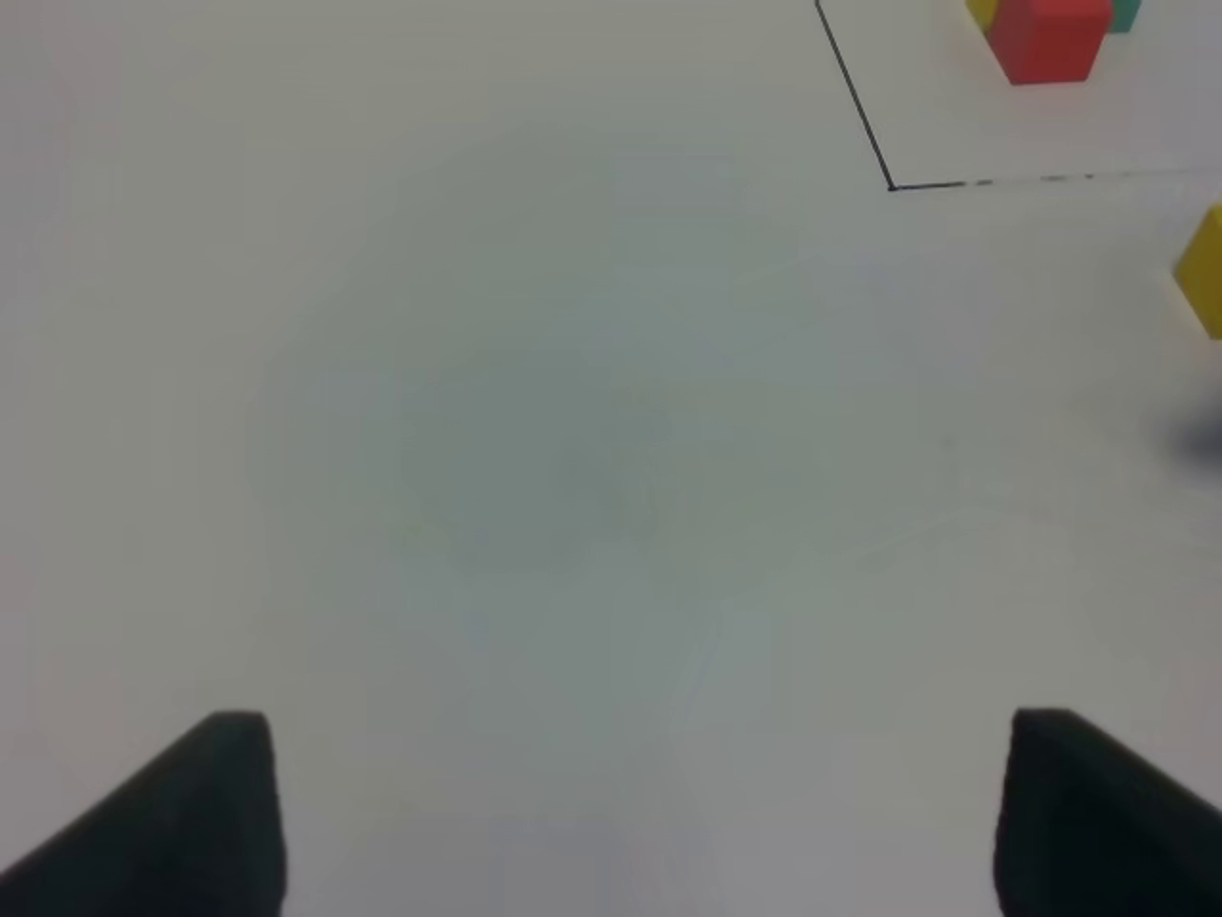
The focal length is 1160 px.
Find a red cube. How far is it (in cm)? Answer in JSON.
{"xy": [1045, 39], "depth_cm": 57.5}
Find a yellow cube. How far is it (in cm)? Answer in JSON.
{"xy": [1198, 272], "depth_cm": 49.6}
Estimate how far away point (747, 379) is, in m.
0.462
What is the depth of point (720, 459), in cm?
43.8
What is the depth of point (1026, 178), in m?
0.543
